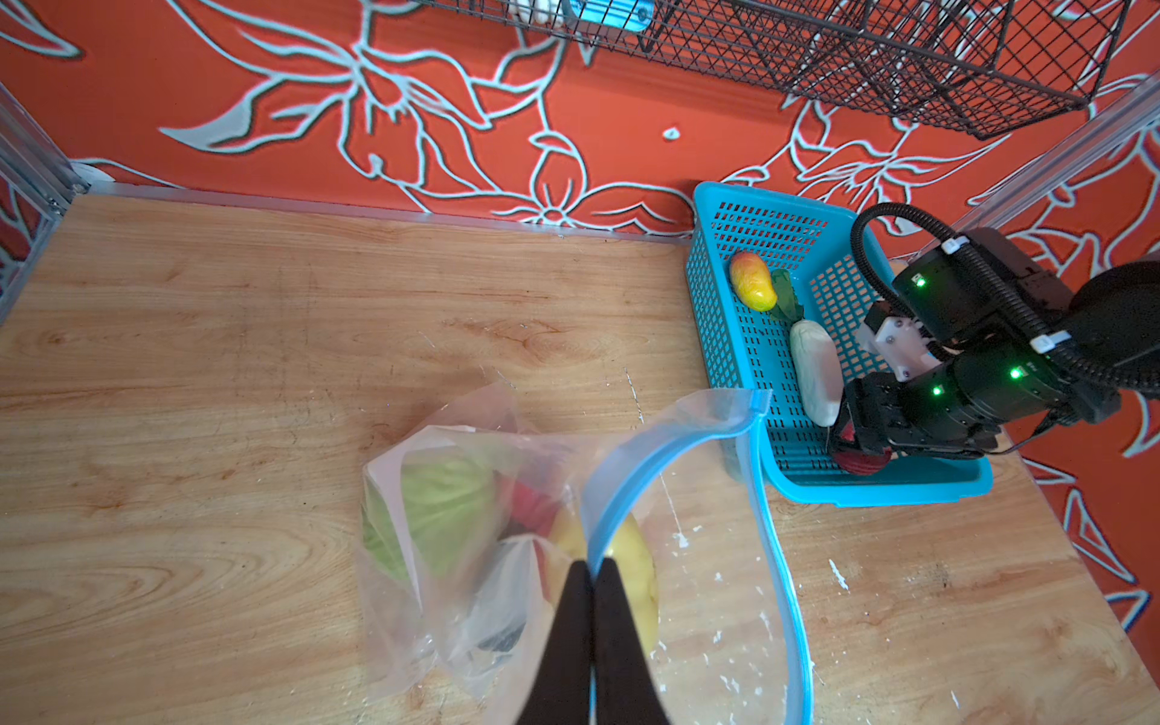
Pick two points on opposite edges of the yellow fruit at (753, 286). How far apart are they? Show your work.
Real span ~ 7.9 cm
Edges: (742, 252), (761, 311)
Span in pixels = sqrt((761 - 742)**2 + (311 - 252)**2) = 62 px
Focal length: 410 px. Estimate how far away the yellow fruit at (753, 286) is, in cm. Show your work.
Depth = focal length * real span / span in pixels = 410 * 7.9 / 62 = 52.2 cm
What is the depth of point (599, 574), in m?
0.085
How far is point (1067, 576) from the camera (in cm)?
49.6
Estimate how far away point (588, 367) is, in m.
0.460
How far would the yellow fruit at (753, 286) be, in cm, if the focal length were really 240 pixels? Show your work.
Depth = focal length * real span / span in pixels = 240 * 7.9 / 62 = 30.6 cm
